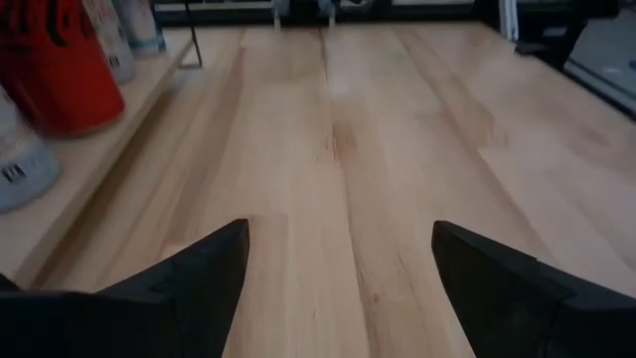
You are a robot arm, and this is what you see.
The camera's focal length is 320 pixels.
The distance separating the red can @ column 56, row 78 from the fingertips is 246 millimeters.
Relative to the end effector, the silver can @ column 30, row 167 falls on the left.
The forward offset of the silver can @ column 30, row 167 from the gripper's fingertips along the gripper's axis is 91 millimeters.
